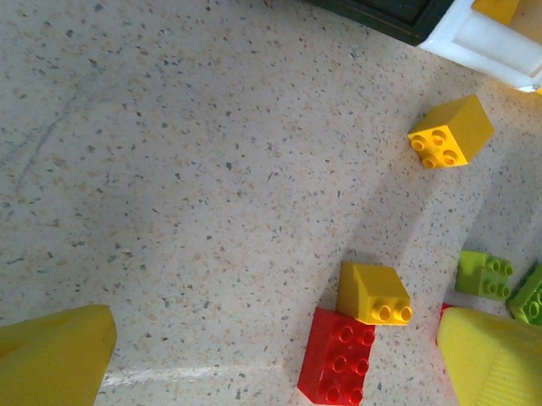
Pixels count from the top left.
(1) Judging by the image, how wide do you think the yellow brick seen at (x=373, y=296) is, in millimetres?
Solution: Around 40 mm, I'd say.
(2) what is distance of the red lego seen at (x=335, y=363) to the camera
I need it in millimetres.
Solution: 181 mm.
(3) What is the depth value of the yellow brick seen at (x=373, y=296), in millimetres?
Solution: Estimated at 181 mm.
